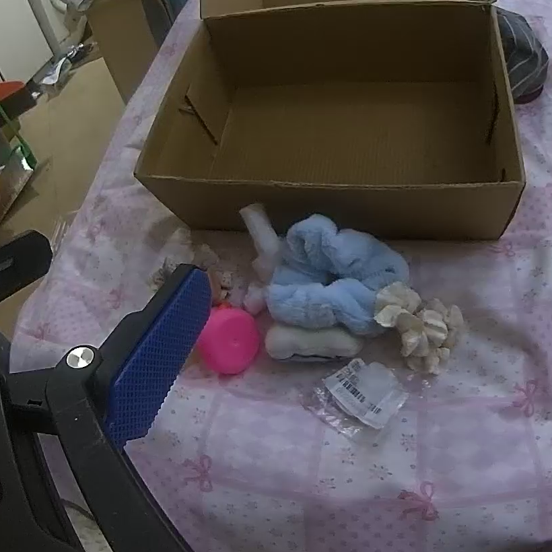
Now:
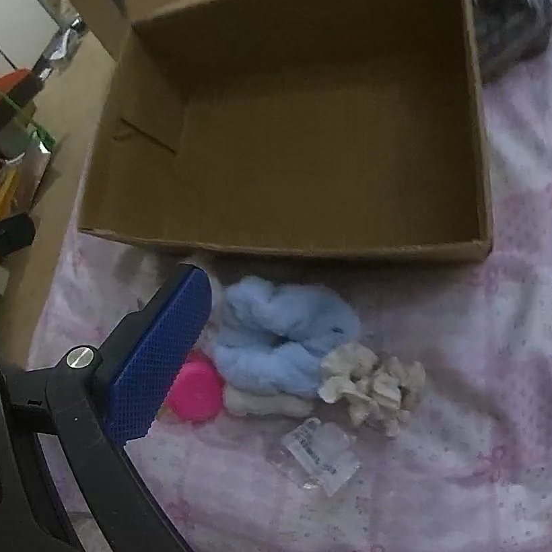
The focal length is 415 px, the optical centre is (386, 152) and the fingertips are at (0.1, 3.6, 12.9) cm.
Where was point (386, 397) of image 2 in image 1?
[435, 326]
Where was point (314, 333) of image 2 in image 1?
[368, 272]
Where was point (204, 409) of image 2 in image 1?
[239, 358]
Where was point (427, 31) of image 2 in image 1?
[453, 62]
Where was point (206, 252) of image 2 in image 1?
[261, 202]
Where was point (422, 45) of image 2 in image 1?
[447, 75]
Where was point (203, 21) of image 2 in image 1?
[272, 28]
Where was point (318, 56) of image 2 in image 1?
[357, 75]
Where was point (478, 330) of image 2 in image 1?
[504, 280]
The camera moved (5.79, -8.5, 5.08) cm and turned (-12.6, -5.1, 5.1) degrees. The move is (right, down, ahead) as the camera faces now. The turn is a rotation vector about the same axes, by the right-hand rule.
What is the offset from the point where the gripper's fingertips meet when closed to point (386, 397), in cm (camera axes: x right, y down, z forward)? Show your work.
Same point in image 1: (435, 326)
Lens distortion: too large to triangulate
Estimated depth ≈ 19.9 cm
Right of the camera ≈ 0.0 cm
Down from the camera ≈ 13.4 cm
From the fingertips = (right, down, depth) - fingertips = (0.0, 13.4, 19.9) - (0.1, 3.6, 12.9) = (-0.1, 9.8, 7.0) cm
If I closed now, would that point be between the fingertips? no
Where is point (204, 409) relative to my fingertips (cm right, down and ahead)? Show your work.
Same point in image 1: (239, 358)
Lens distortion: too large to triangulate
Estimated depth ≈ 22.1 cm
Right of the camera ≈ -12.3 cm
Down from the camera ≈ 17.4 cm
From the fingertips = (right, down, depth) - fingertips = (-12.3, 17.4, 22.1) - (0.1, 3.6, 12.9) = (-12.4, 13.8, 9.2) cm
If I closed now, would that point be between the fingertips? no
